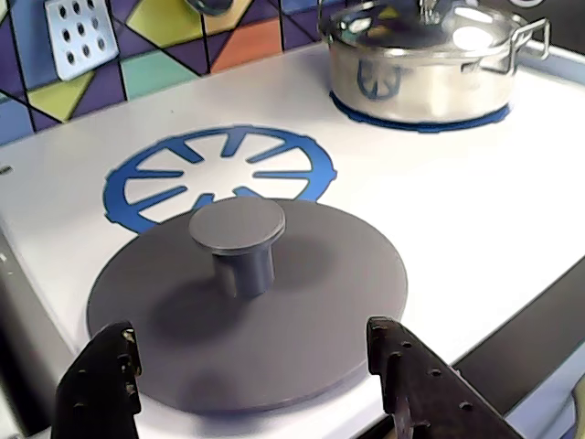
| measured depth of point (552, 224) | 19.7 cm |
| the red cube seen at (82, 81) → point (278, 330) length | not found |
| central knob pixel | (238, 228) |
